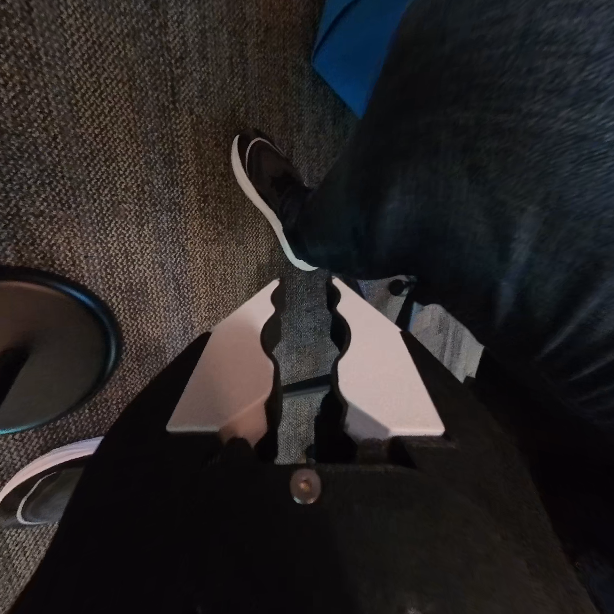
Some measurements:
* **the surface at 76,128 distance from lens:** 14.8 inches
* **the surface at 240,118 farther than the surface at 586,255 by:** 14.7 inches
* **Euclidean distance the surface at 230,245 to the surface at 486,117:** 19.1 inches
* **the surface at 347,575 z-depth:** 1.5 inches
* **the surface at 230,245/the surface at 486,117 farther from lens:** the surface at 230,245
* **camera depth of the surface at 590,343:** 6.2 inches
